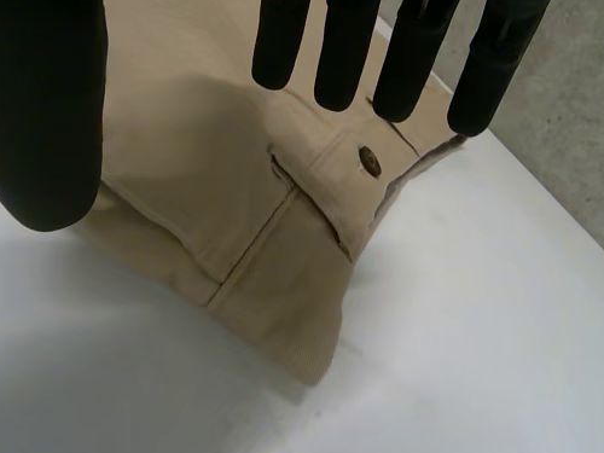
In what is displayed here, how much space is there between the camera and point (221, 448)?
12.6 centimetres

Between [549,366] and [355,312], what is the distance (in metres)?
0.135

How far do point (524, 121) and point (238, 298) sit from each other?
552mm

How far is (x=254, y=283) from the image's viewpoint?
170mm

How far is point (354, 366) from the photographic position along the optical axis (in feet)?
0.576

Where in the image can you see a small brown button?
(370, 162)

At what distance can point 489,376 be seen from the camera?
0.729 feet

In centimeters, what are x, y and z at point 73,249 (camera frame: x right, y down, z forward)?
(-6.7, 0.7, 13.7)

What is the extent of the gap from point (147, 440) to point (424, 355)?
124 millimetres

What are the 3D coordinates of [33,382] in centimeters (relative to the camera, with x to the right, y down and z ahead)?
(-6.3, 3.7, 11.0)

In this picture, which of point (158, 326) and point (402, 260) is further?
point (402, 260)

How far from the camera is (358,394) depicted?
16.8cm

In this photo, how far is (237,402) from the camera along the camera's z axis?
13.7cm

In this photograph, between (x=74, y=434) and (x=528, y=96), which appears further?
(x=528, y=96)

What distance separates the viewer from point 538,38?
1.902 feet

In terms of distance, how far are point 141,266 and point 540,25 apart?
1.983ft

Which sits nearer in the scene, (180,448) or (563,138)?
(180,448)

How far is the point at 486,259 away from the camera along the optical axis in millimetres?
307
